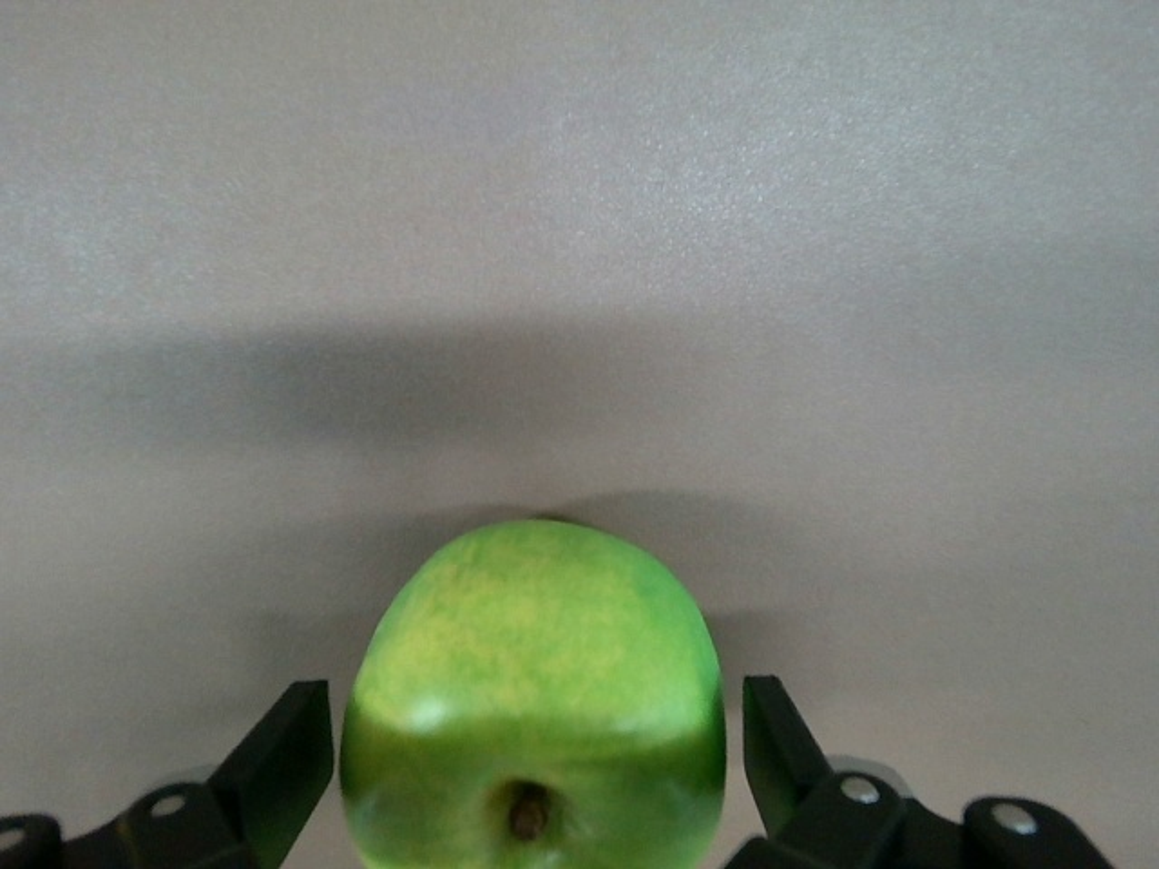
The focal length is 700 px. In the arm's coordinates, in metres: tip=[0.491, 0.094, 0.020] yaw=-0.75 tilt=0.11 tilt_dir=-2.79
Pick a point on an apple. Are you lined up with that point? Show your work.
Apple: pixel (533, 725)
Going straight down, the gripper lands at: (537, 692)
Offset right in the image ≈ 0.004 m
Offset up in the image ≈ 0.022 m, ignoring height (the point only appears below the landing spot because of the viewpoint)
Image right, in the arm's axes = (cos(yaw), sin(yaw)) = (cos(-0.75), sin(-0.75)) = (0.732, -0.682)
Image up, in the arm's axes = (-sin(yaw), cos(yaw)) = (0.682, 0.732)
Move = offset right · image right + offset up · image up = 0.004 · (0.732, -0.682) + 0.022 · (0.682, 0.732) = (0.018, 0.013) m
Target = tip + move = (0.491, 0.094) + (0.018, 0.013) = (0.509, 0.107) m
Distance to move = √(0.018² + 0.013²) = 0.022 m
Lined up (within 0.02 m)? 0.022 ≥ 0.02, so no
